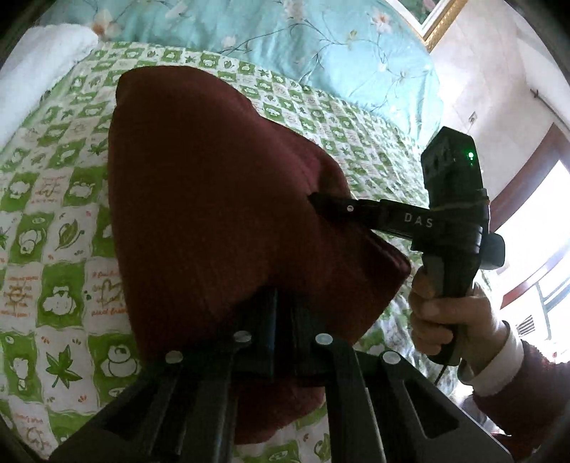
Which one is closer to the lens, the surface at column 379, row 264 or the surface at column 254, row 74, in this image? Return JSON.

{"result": "surface at column 379, row 264"}

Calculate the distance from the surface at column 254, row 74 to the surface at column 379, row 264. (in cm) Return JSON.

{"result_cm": 45.2}

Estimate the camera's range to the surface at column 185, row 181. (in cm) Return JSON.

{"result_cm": 10.8}

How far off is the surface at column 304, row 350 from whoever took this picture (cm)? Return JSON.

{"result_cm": 7.3}

